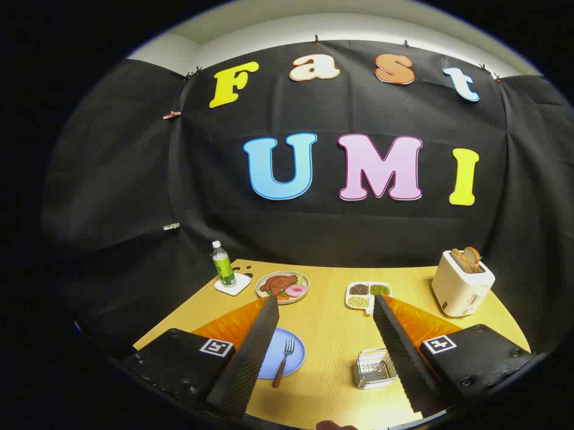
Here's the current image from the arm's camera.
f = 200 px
| distance camera to the white coaster at pixel (x=235, y=288) | 0.710 m |
| distance camera to pixel (x=160, y=214) | 0.921 m |
| distance camera to the blue plate at pixel (x=298, y=356) | 0.348 m |
| distance camera to the worktop at pixel (x=322, y=334) | 0.424 m |
| distance camera to the white toaster at pixel (x=461, y=286) | 0.313 m |
| distance camera to pixel (x=204, y=111) | 0.832 m |
| range offset the green bottle at pixel (x=223, y=263) behind the white divided dish at pixel (x=365, y=294) | 0.147 m |
| the green bottle at pixel (x=223, y=263) → the white coaster at pixel (x=235, y=288) length | 0.122 m |
